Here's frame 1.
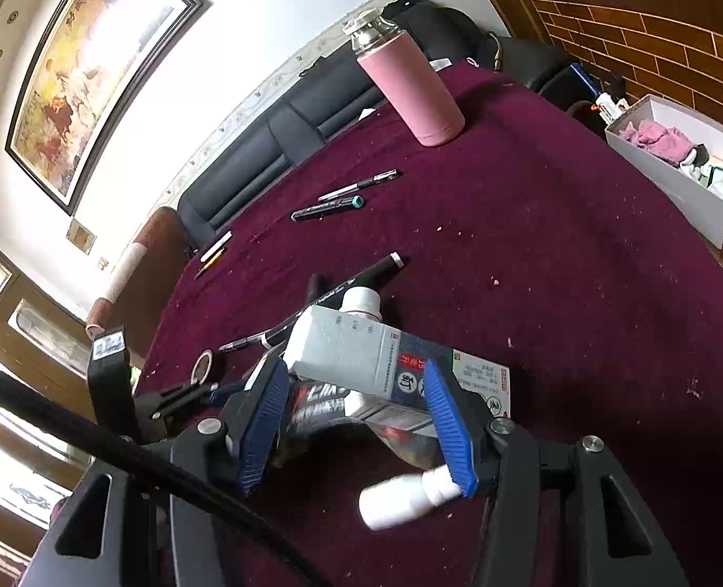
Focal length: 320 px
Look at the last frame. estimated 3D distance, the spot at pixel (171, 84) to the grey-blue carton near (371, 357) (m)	1.91
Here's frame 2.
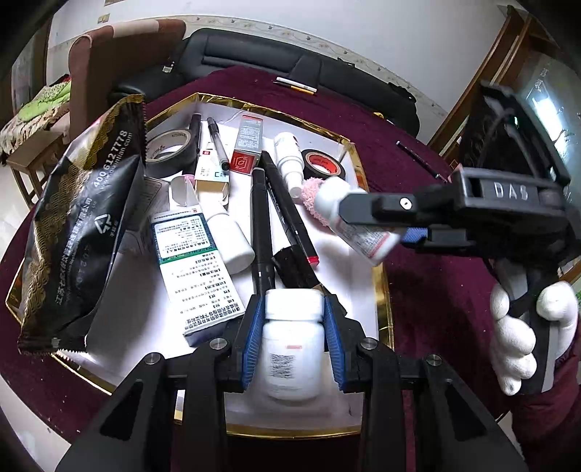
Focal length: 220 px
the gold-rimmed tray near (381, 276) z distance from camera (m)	0.15
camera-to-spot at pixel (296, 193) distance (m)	0.20
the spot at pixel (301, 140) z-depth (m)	0.26
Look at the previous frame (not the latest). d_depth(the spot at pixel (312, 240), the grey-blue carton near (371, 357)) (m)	0.28
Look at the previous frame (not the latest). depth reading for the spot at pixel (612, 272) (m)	0.15
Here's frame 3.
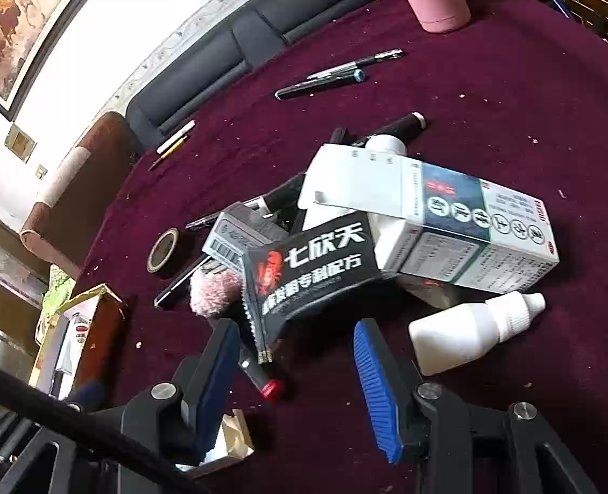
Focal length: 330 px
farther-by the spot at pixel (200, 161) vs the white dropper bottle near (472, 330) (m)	0.36
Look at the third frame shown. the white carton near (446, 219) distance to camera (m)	0.11
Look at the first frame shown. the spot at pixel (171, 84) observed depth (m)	1.24
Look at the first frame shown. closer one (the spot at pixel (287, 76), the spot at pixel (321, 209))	spot at pixel (321, 209)
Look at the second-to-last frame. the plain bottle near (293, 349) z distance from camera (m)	0.10
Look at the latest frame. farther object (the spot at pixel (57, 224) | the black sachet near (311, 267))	spot at pixel (57, 224)
